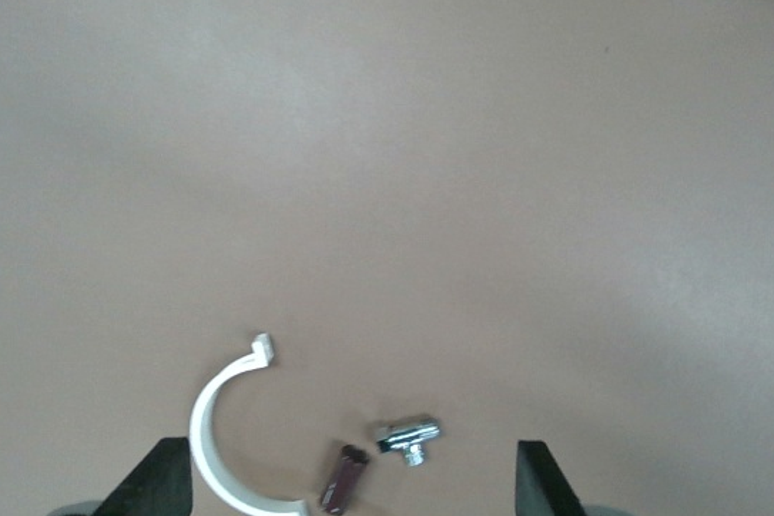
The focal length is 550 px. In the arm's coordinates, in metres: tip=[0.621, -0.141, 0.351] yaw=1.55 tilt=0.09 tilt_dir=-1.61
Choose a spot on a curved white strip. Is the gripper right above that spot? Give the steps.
Curved white strip: pixel (227, 485)
Spot straight below the gripper: (412, 296)
Gap right in the image ~ -0.186 m
Gap up in the image ~ -0.188 m
Image right, in the arm's axes = (cos(yaw), sin(yaw)) = (cos(1.55), sin(1.55)) = (0.021, 1.000)
Image up, in the arm's axes = (-sin(yaw), cos(yaw)) = (-1.000, 0.021)
Move = gap right * image right + gap up * image up = -0.186 * (0.021, 1.000) + (-0.188) * (-1.000, 0.021) = (0.184, -0.190) m
New position = tip + move = (0.621, -0.141) + (0.184, -0.190) = (0.805, -0.331) m
Distance to move = sqrt(0.184**2 + (-0.190)**2) = 0.264 m
Lined up (within 0.02 m)? 0.264 >= 0.02, so no
